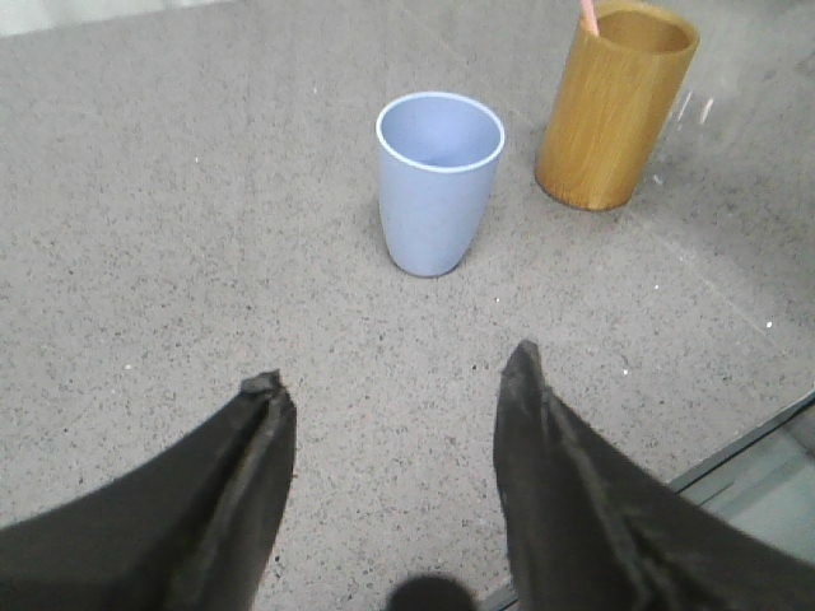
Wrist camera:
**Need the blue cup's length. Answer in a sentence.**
Along its longest axis, the blue cup measures 119 millimetres.

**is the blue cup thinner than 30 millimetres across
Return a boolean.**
false

